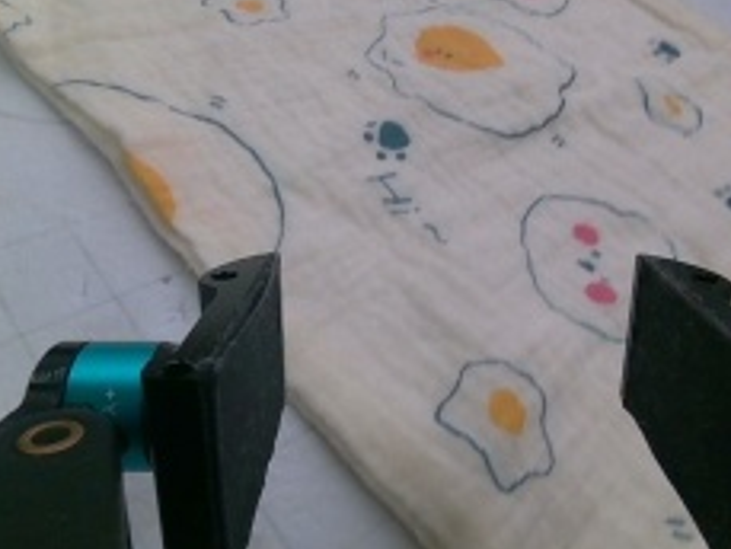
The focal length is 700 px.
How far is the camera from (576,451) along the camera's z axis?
152 millimetres

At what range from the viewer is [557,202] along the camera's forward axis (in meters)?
0.21

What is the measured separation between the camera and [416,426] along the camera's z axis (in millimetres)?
148

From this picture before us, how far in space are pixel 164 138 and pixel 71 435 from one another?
0.14 metres

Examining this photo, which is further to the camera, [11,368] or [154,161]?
[154,161]

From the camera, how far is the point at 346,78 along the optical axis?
22.9 centimetres

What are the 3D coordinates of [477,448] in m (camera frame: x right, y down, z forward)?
(0.024, 0.037, 0.147)

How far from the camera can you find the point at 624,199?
21.9cm

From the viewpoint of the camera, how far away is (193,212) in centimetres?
17.5

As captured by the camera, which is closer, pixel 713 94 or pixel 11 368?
pixel 11 368

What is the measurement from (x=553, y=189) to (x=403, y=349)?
85 mm

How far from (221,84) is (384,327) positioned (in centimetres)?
9.8

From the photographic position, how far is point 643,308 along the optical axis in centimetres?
9.7

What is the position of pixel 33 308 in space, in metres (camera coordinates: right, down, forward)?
(-0.069, 0.007, 0.147)

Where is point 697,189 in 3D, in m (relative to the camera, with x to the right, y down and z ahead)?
(0.113, -0.029, 0.232)

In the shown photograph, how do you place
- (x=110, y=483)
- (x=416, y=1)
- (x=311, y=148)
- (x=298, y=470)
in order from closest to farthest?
(x=110, y=483)
(x=298, y=470)
(x=311, y=148)
(x=416, y=1)

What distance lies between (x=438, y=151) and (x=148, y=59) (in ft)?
0.30

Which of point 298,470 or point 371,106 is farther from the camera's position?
point 371,106

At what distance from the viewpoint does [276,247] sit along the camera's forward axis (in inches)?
6.82

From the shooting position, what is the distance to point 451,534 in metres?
0.13

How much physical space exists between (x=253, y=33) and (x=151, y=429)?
192mm

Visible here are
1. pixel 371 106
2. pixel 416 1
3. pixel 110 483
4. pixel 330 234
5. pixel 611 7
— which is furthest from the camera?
pixel 611 7
